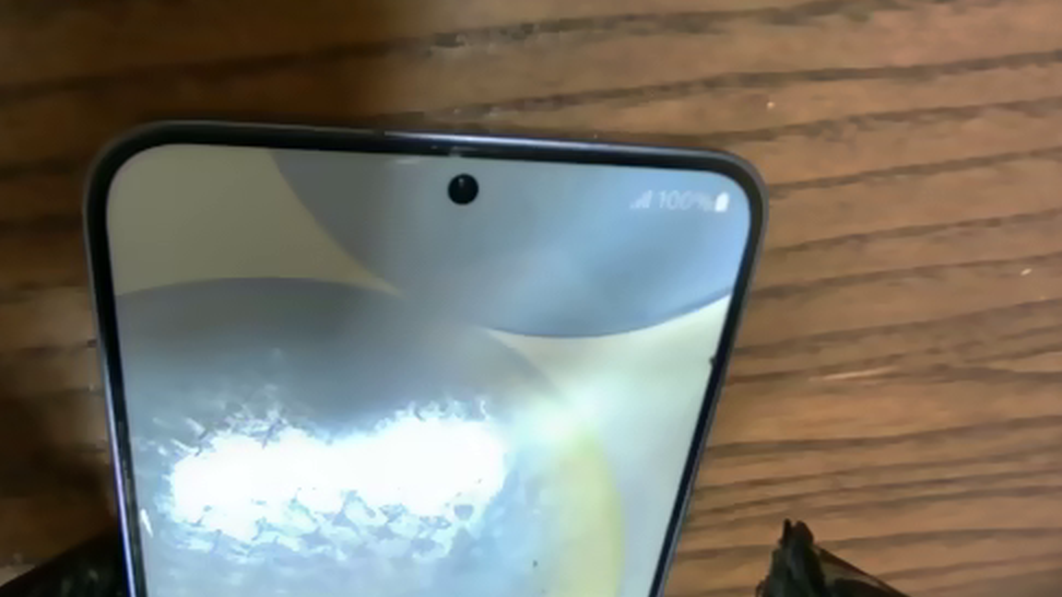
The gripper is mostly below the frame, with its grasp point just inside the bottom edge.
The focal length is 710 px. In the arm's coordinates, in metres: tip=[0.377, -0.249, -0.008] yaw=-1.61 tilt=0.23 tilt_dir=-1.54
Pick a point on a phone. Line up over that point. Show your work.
Phone: pixel (420, 410)
Where the gripper would land: (442, 551)
Error right in the picture ≈ -0.003 m
Error up in the picture ≈ 0.024 m
Picture right, in the arm's axes = (cos(yaw), sin(yaw)) = (cos(-1.61), sin(-1.61)) = (-0.039, -0.999)
Picture up, in the arm's axes = (-sin(yaw), cos(yaw)) = (0.999, -0.039)
Move = error right × picture right + error up × picture up = -0.003 × (-0.039, -0.999) + 0.024 × (0.999, -0.039) = (0.024, 0.002) m
Goal = tip + move = (0.377, -0.249) + (0.024, 0.002) = (0.401, -0.247) m
Distance to move = √(0.024² + 0.002²) = 0.024 m
Lined up already (within 0.02 m)? 0.024 ≥ 0.02, so no
